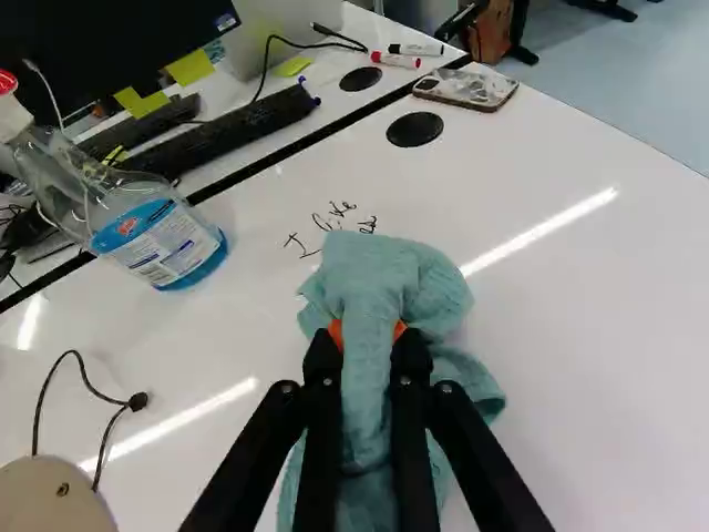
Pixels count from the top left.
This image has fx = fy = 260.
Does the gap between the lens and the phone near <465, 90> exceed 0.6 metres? No
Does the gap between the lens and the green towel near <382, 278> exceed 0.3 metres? No
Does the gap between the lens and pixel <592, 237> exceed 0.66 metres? No
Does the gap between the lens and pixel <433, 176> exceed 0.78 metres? No
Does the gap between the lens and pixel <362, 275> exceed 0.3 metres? No
